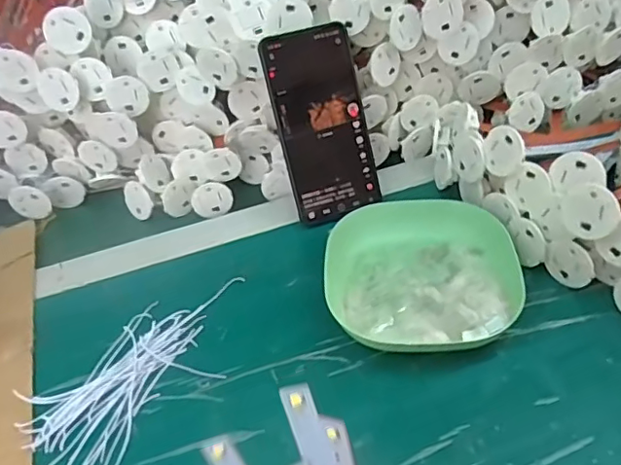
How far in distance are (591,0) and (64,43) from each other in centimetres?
46.9

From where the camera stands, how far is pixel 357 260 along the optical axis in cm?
46.5

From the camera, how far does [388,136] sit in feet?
1.763

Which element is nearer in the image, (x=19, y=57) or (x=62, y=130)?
(x=19, y=57)

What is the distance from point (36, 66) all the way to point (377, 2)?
0.303 m

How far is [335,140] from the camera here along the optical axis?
0.484 metres

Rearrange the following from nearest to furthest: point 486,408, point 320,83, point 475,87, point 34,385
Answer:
point 486,408, point 34,385, point 320,83, point 475,87

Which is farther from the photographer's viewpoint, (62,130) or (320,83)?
(62,130)

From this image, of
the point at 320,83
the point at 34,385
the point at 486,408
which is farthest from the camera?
the point at 320,83

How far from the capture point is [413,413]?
1.198ft

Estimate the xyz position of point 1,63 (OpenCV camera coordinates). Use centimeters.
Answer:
(-27.0, -14.7, 48.3)

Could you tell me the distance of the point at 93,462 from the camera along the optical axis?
0.360 metres

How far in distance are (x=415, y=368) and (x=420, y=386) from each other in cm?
1.5

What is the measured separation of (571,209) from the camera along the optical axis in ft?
1.290

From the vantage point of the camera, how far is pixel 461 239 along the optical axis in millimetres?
463

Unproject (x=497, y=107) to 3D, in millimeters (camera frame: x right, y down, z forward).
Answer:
(186, -124, 548)

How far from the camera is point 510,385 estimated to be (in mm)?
373

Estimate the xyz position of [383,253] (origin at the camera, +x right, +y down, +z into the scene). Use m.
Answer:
(0.062, 0.018, 0.469)

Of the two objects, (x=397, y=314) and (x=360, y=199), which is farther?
(x=360, y=199)

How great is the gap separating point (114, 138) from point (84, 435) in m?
0.269

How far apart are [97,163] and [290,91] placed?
0.215 metres

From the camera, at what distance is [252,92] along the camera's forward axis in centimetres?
52.2

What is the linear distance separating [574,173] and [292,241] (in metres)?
0.230
